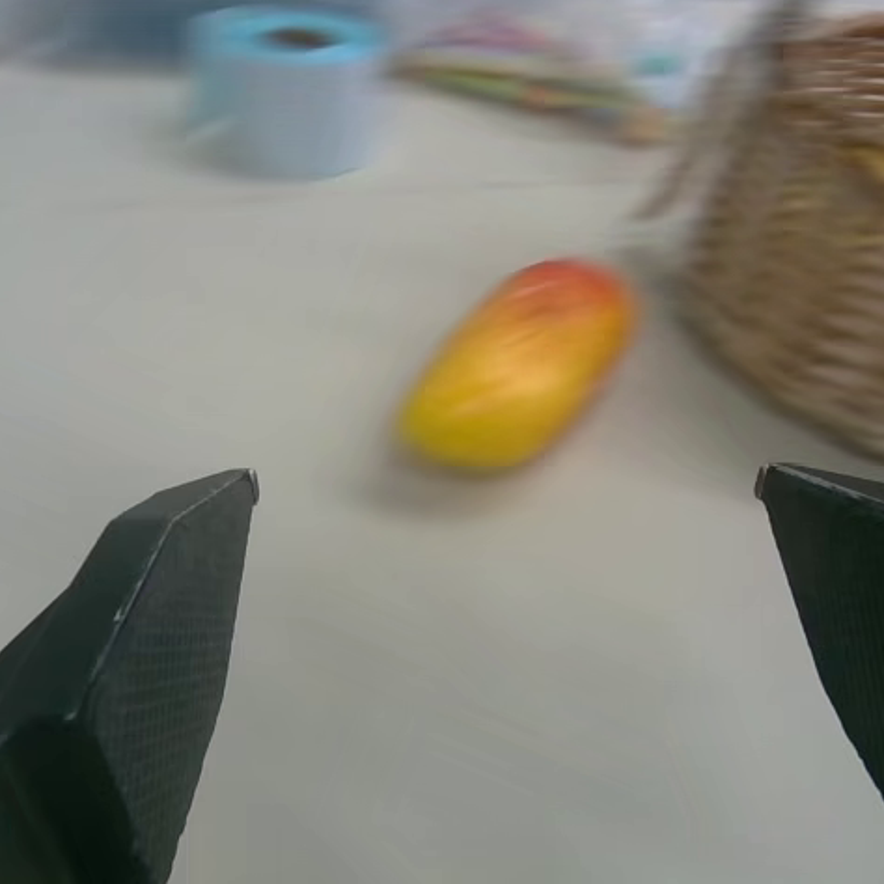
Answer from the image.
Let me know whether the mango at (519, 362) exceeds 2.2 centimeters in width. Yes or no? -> Yes
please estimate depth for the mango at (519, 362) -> 23.9 centimeters
